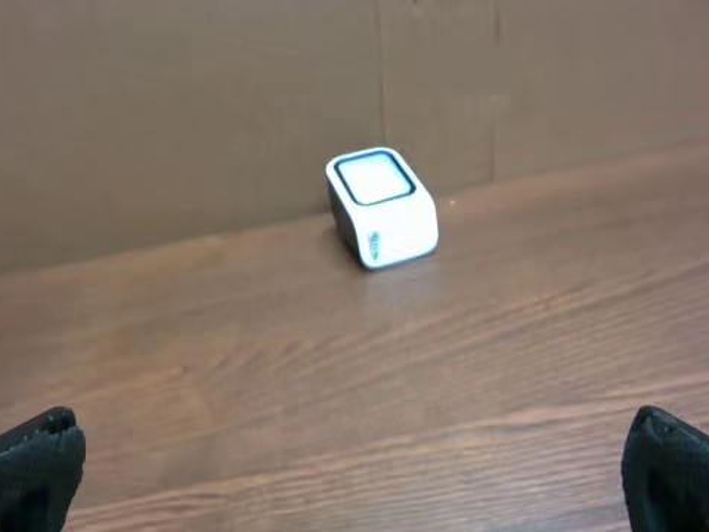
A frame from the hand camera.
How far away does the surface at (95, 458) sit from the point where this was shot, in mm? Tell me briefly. The surface at (95, 458) is at a depth of 334 mm.
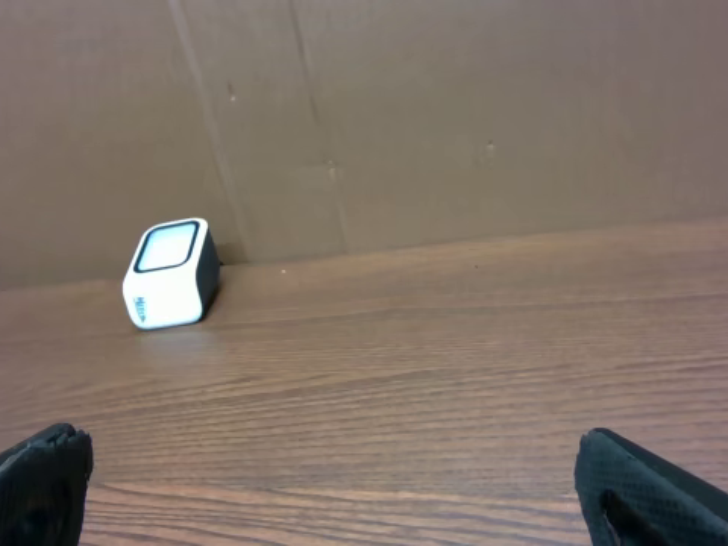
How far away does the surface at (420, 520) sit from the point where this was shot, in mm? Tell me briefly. The surface at (420, 520) is at a depth of 289 mm.
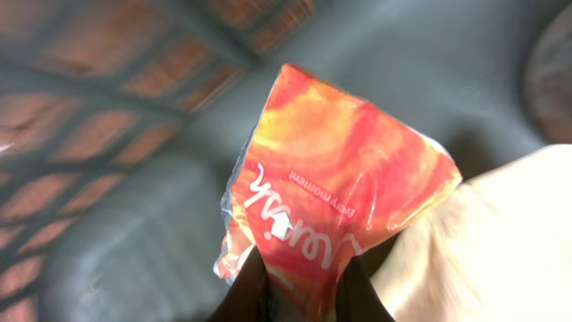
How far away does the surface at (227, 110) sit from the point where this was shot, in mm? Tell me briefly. The surface at (227, 110) is at a depth of 126 mm.
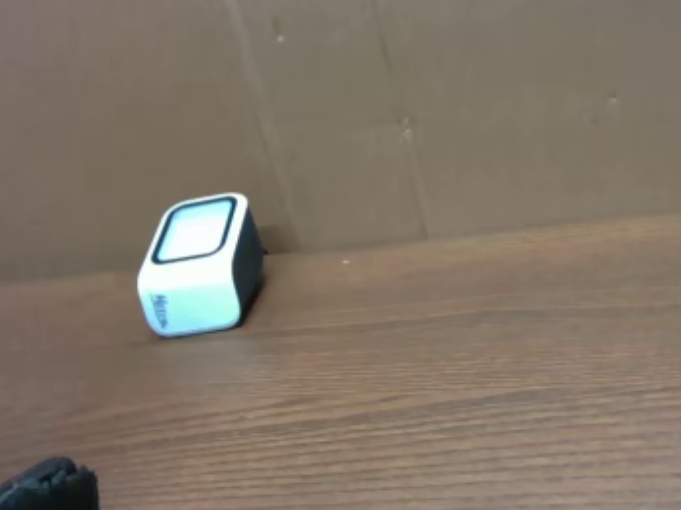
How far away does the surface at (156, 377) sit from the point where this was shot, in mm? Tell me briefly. The surface at (156, 377) is at a depth of 542 mm.
